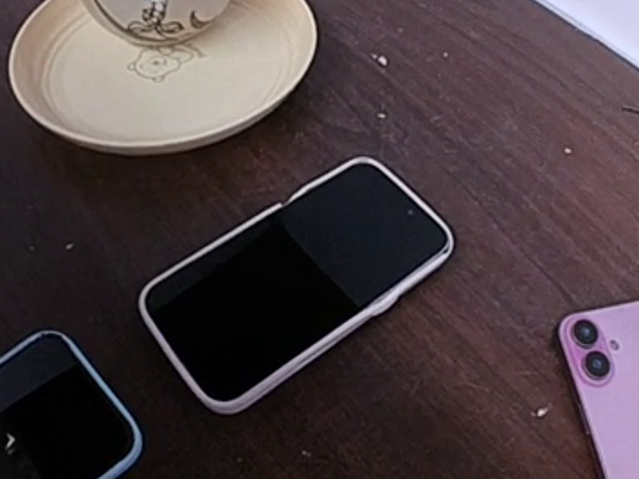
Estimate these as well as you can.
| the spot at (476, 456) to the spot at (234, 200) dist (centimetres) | 18.0 |
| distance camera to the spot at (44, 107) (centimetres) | 33.7 |
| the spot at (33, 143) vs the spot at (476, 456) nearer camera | spot at (476, 456) |
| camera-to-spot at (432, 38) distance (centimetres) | 42.5 |
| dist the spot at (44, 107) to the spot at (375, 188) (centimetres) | 20.3 |
